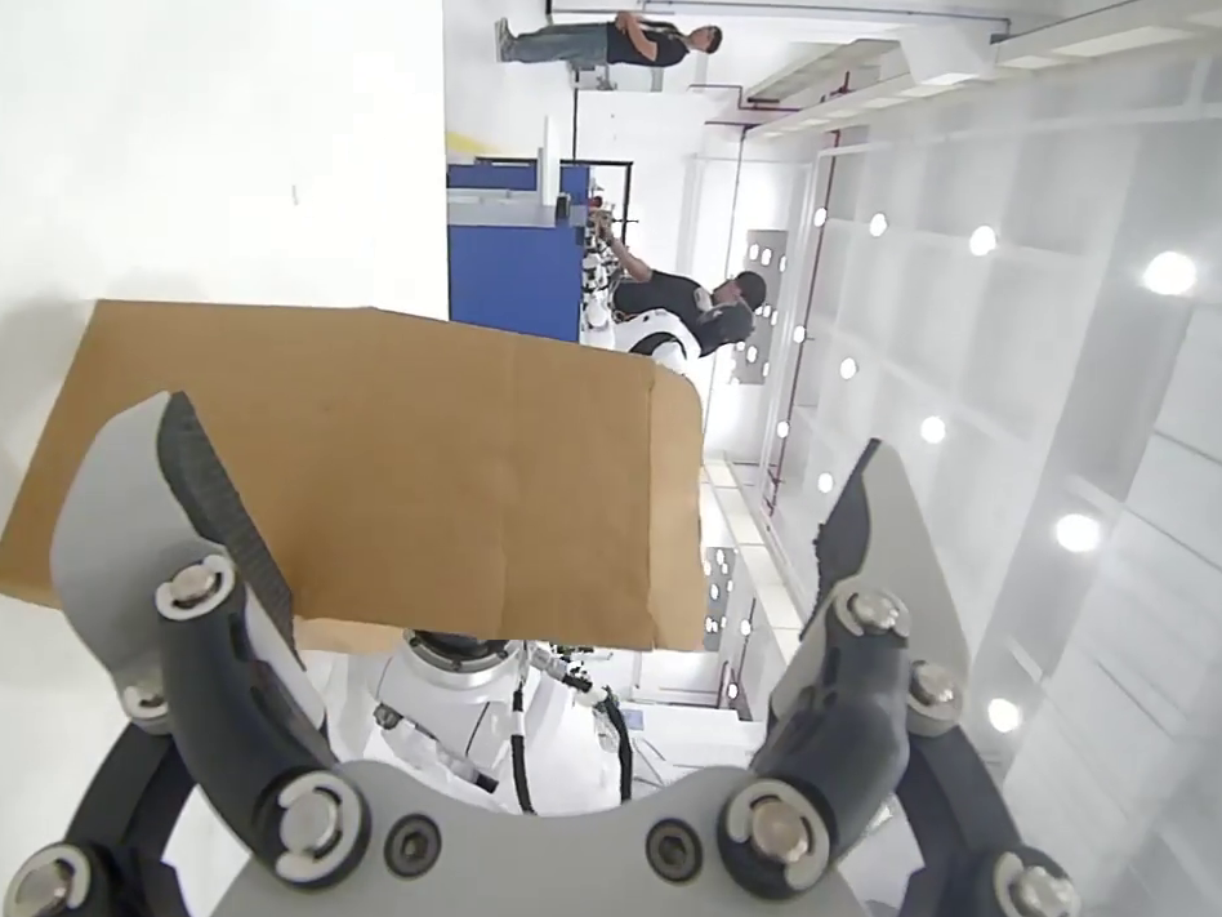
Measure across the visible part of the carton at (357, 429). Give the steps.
Actual span ≈ 7.8 cm
Endpoints: (343, 621), (366, 308)
Apparent span = √((366 − 343)² + (621 − 308)²) = 314 px
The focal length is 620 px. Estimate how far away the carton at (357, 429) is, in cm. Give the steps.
Distance from the camera = focal length × actual span ÷ apparent span = 620 × 7.8 ÷ 314 = 15.4 cm
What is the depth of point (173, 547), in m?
0.081
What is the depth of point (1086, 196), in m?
4.127
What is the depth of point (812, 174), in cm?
659.7
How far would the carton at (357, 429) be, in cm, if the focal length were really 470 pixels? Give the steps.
Distance from the camera = focal length × actual span ÷ apparent span = 470 × 7.8 ÷ 314 = 11.7 cm
